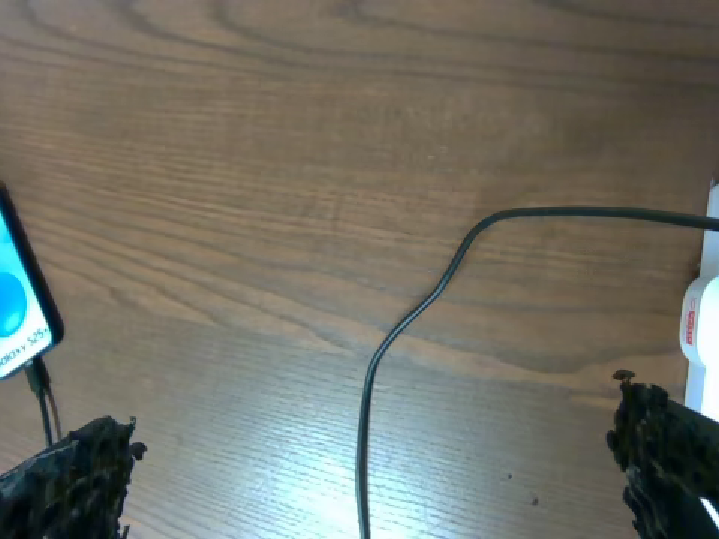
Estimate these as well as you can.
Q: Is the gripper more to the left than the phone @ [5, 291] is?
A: no
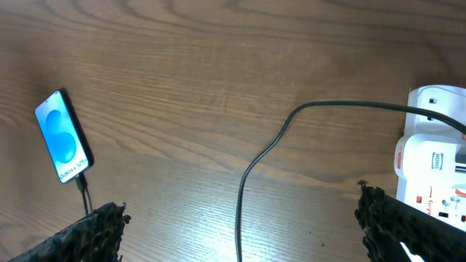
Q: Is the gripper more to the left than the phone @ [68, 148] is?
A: no
